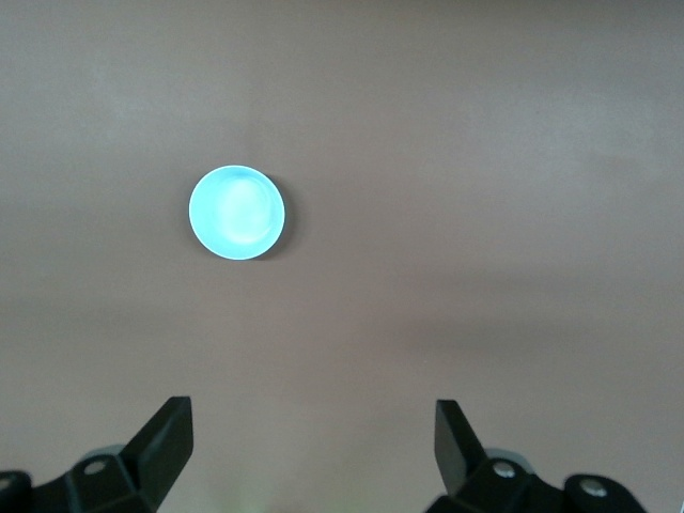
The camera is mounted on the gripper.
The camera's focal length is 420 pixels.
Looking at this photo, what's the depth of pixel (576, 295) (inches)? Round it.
24 in.

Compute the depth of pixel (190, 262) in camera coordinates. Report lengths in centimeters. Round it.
57 cm.

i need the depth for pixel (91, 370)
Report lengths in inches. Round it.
23 in.

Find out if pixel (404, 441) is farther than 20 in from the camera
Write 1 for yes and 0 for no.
1

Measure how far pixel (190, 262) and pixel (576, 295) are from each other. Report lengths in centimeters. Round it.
56 cm.

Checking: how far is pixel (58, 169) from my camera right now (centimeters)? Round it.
54 cm.

